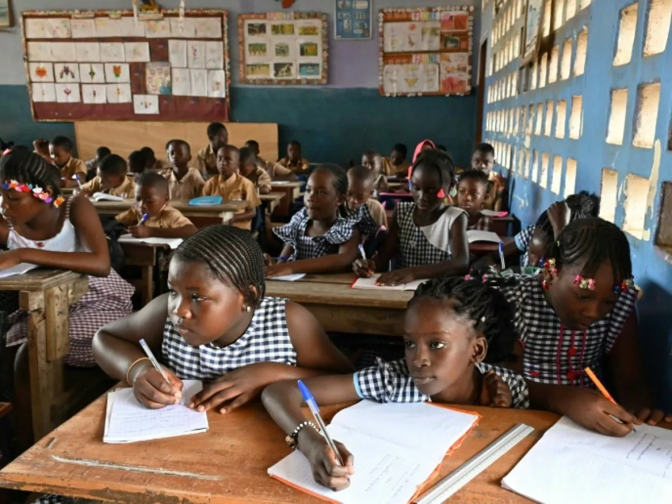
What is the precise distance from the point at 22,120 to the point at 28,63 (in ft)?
2.74

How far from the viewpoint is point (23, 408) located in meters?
2.00

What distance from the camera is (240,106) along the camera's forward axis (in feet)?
26.5

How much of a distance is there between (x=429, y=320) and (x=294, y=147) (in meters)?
6.78

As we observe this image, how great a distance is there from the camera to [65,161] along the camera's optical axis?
6914 millimetres

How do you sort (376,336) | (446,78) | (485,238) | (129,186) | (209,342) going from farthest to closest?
(446,78) → (129,186) → (485,238) → (376,336) → (209,342)

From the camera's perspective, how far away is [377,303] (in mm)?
1836

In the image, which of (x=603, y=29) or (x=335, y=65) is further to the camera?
(x=335, y=65)

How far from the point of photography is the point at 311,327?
131cm

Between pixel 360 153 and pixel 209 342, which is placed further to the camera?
pixel 360 153

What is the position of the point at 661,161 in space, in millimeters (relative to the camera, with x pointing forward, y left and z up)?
(1374, -766, 213)

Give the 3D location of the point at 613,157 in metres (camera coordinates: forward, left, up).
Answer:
(1.82, -0.86, 0.29)

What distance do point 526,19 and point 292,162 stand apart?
4578mm

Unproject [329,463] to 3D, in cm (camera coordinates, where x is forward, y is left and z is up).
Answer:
(85, 1, -31)

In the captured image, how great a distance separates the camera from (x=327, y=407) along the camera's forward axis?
3.64 ft

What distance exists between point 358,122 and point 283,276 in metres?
6.10

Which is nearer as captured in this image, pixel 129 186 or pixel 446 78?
pixel 129 186

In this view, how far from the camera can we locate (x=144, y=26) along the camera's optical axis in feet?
26.3

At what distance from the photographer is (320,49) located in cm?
774

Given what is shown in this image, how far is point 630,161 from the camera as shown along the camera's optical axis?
5.39ft

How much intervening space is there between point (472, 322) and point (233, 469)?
0.54 metres

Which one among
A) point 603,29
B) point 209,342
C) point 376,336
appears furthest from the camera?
point 376,336

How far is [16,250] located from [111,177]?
272cm
